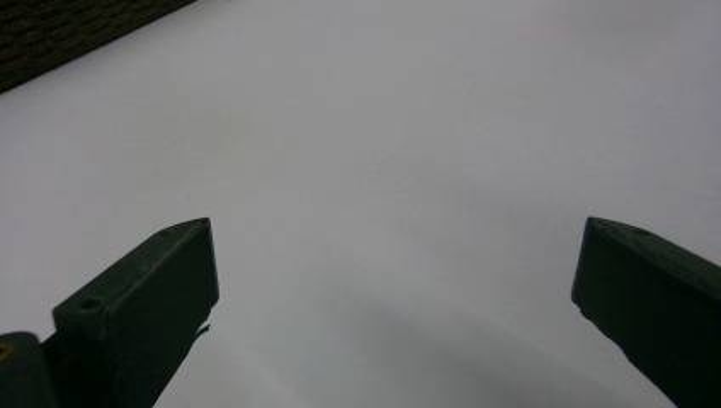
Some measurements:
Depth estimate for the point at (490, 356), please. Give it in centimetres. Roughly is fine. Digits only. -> 12
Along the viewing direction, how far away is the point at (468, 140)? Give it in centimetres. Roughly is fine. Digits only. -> 19
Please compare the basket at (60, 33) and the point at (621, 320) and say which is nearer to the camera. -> point at (621, 320)
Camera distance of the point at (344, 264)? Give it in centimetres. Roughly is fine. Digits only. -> 16
